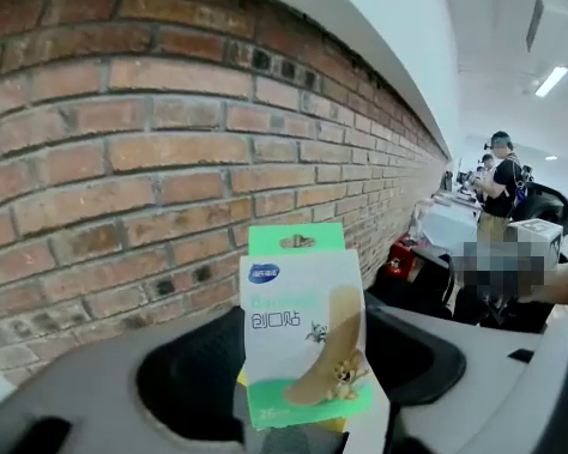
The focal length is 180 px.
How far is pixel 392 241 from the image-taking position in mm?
1261

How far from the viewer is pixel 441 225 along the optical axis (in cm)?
135.1

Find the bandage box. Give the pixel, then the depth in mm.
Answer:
[302, 330], 91 mm

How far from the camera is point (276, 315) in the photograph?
0.309 feet

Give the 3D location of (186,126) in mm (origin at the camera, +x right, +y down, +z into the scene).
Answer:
(-159, -158, 253)

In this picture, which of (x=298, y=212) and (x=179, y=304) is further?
(x=298, y=212)

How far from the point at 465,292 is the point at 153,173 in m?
1.222

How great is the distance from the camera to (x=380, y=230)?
0.984 m

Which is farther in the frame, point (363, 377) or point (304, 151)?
point (304, 151)

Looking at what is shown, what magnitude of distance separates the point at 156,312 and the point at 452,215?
2.194 m

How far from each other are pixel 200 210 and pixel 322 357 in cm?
30.7

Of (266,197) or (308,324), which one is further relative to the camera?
(266,197)

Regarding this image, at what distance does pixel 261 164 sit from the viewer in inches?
14.46

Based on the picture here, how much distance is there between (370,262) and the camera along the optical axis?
1.044 m

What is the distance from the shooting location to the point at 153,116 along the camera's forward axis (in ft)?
0.713

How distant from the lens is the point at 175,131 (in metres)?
0.246

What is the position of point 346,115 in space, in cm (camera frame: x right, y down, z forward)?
(18.7, -34.5, 47.9)

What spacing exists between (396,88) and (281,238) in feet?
2.656
